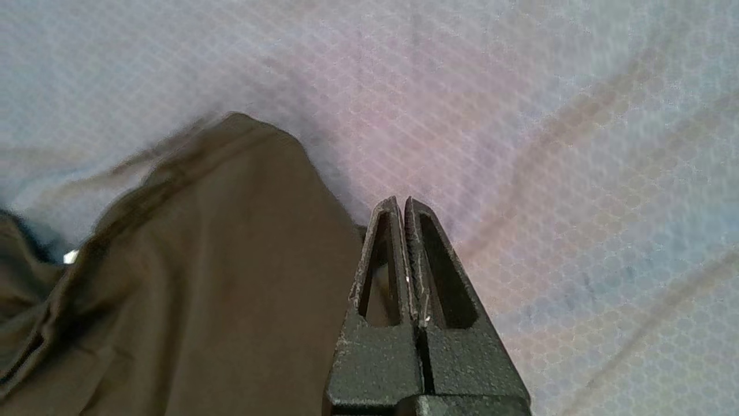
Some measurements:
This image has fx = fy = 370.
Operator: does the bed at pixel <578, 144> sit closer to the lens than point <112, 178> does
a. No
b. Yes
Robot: b
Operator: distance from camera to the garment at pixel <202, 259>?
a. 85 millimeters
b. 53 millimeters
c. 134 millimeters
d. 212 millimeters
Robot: d
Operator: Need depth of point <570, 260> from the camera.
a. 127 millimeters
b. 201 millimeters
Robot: b
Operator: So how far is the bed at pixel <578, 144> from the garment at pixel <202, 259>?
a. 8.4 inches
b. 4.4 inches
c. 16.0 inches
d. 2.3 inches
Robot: a
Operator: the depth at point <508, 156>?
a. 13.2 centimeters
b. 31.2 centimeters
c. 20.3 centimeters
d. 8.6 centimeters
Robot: c
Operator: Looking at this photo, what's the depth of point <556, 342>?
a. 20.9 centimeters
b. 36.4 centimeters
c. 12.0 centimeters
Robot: a
